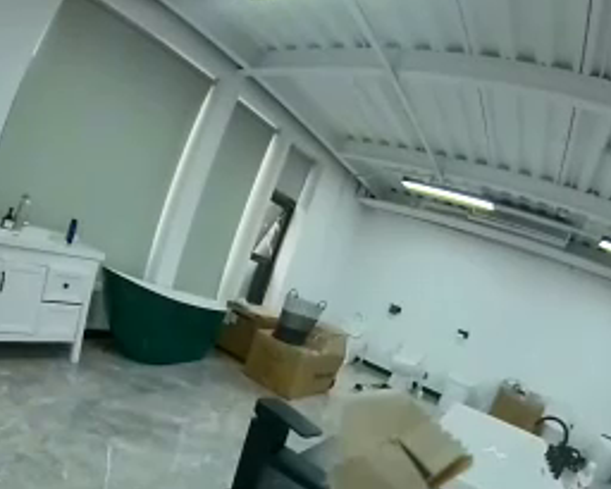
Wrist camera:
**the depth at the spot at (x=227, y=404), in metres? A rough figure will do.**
About 2.44 metres.

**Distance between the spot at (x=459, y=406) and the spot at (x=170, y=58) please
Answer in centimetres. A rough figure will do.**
I get 364 centimetres.

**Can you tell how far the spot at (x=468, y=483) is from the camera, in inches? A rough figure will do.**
Looks like 43 inches.

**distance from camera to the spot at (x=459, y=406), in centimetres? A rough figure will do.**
Roughly 226 centimetres from the viewpoint.

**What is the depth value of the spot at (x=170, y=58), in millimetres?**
Roughly 3020 millimetres.

